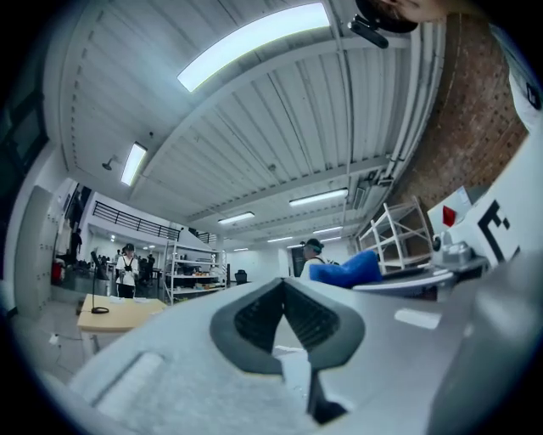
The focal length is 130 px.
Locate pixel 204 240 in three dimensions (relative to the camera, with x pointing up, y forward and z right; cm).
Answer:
(-123.7, 551.8, -332.1)

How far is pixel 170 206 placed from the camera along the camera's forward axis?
9.497 ft

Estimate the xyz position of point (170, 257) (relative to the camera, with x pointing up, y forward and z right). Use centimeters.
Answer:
(-114.5, 273.4, -276.2)

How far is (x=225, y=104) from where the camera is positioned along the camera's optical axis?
42.06 inches

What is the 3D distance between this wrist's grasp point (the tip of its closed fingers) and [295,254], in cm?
475.8

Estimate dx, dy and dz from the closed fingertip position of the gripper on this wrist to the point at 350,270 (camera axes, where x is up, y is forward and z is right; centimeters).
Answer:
(-0.7, 0.9, 7.3)

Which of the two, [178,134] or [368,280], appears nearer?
[368,280]

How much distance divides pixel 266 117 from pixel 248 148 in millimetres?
521

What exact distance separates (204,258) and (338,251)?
478.2cm

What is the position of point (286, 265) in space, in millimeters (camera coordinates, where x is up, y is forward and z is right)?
(-1791, 4302, 392)

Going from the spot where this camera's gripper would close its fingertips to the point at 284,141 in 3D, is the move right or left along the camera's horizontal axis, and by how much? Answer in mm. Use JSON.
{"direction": "right", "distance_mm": 121}

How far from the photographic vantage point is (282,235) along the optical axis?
4428 millimetres

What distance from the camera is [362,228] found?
392.7 cm

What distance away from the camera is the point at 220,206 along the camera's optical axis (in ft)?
10.26

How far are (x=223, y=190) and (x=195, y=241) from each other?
14.850 feet

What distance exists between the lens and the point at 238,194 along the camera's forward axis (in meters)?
2.74

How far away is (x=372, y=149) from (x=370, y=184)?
84.1cm

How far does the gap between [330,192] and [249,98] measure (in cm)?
192.6

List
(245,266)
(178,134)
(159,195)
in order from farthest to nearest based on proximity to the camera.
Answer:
(245,266) → (159,195) → (178,134)

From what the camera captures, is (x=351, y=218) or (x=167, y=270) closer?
(x=167, y=270)

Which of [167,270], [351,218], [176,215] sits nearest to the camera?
[167,270]

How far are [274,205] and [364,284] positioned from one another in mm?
3218

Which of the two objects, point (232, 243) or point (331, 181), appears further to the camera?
point (232, 243)

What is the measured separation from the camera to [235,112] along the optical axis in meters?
1.17

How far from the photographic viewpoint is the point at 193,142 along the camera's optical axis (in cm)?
142.5

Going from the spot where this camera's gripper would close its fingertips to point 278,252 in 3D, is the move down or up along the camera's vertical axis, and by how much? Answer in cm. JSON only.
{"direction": "down", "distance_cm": 128.8}

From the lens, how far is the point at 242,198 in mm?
2862
